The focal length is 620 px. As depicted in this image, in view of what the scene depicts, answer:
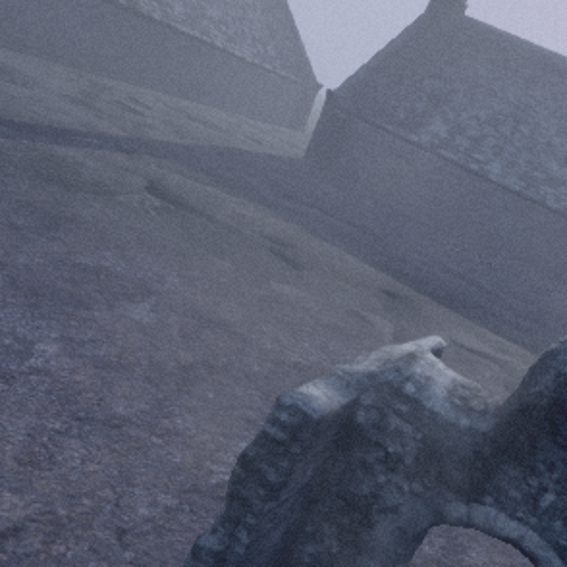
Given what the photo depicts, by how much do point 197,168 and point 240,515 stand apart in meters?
15.6

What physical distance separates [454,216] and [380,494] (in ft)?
79.9

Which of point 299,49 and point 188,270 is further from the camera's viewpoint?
point 299,49

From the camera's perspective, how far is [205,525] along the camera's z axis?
16.4 feet

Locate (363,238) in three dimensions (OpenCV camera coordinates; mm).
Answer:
(2490, -1299, 18971)

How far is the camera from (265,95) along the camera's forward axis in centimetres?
3990

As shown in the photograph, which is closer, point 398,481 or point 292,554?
point 398,481

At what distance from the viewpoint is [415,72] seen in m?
30.5

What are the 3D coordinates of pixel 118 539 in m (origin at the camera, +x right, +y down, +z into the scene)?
(-1.23, 1.93, 4.56)

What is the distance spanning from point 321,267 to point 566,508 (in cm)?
1046

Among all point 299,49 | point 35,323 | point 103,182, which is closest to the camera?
point 35,323

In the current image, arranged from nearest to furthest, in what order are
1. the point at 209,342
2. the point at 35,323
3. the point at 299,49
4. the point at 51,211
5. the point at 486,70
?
the point at 35,323 → the point at 209,342 → the point at 51,211 → the point at 486,70 → the point at 299,49

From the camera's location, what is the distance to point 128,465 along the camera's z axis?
5392mm

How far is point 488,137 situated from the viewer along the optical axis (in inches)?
1090

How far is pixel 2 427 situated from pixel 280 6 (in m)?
42.7

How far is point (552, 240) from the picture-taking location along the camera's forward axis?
2537cm

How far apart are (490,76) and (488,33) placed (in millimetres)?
3225

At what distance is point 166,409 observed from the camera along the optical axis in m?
6.43

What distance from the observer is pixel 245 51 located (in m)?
36.9

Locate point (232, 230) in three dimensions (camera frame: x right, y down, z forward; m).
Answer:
(-1.05, -1.08, 13.93)

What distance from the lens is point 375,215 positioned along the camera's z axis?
2407 cm

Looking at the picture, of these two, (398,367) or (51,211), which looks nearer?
(398,367)

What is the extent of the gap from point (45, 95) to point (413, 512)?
18491mm
